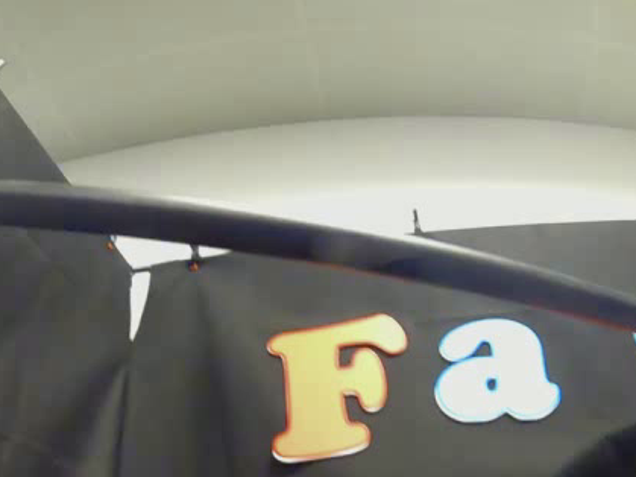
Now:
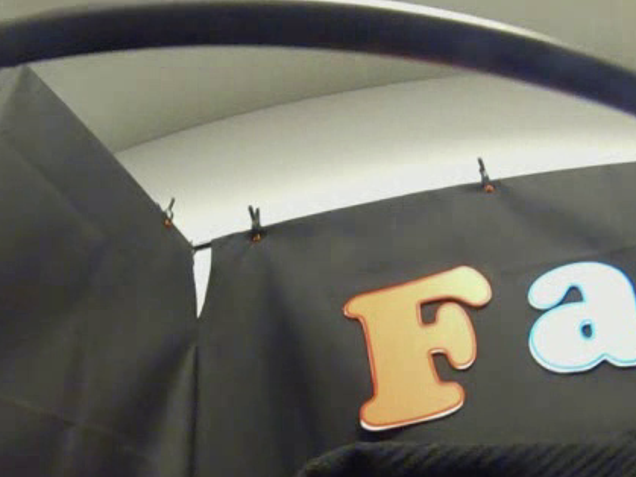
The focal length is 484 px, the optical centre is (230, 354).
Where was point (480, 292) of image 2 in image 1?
[396, 340]
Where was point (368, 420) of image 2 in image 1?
[279, 451]
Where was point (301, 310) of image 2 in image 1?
[228, 343]
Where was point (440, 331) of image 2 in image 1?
[355, 375]
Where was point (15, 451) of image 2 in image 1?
out of view
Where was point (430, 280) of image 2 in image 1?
[351, 325]
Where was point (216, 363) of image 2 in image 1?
[144, 386]
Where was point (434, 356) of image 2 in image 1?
[347, 397]
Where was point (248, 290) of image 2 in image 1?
[180, 319]
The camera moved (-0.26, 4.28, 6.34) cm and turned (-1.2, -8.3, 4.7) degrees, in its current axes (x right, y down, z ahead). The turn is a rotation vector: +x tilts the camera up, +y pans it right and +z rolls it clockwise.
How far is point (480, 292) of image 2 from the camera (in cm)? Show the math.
Same point in image 1: (396, 340)
Lens distortion: too large to triangulate
Depth: about 74.8 cm
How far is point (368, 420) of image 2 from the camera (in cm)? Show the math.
Same point in image 1: (279, 451)
Lens distortion: too large to triangulate
Depth: about 75.2 cm
